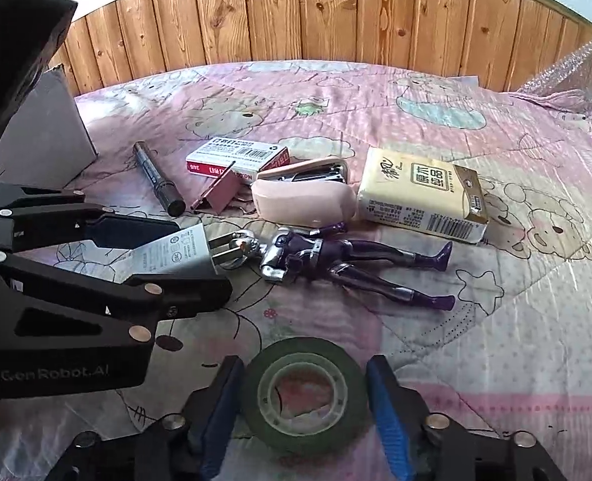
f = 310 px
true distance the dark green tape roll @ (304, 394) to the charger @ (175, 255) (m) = 0.089
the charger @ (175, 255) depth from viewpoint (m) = 0.143
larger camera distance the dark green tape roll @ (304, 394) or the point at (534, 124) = point at (534, 124)
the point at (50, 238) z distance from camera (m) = 0.114
